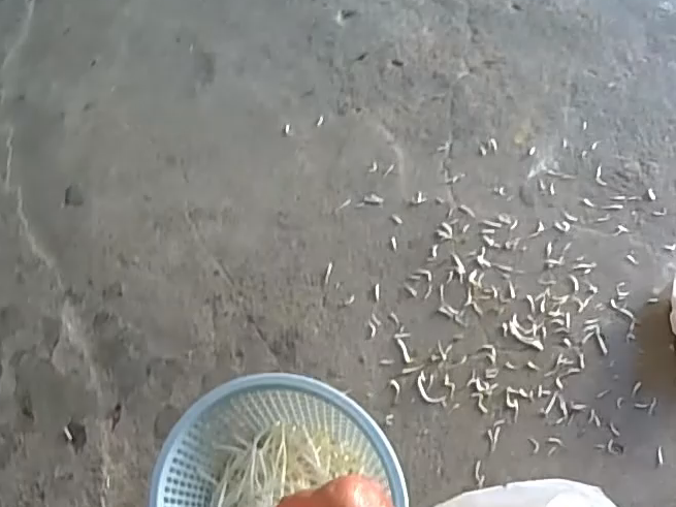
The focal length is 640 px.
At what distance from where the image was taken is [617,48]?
3.329ft

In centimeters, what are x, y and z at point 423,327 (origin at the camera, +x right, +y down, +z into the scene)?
(11.0, 9.4, 80.4)

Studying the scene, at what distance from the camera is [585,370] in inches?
29.38

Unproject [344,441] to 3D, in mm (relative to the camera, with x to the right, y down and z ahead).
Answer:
(2, 212, 716)

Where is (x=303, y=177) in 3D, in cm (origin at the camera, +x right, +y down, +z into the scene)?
(-5.5, -11.2, 94.4)

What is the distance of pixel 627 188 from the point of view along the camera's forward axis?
867 millimetres

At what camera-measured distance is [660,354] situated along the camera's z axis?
0.742 metres

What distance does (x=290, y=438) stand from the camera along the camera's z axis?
73.6 cm

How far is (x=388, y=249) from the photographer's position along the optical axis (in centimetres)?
86.5

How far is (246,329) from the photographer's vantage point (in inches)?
33.26

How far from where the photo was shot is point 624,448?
69.4 centimetres

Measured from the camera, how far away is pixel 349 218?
895mm
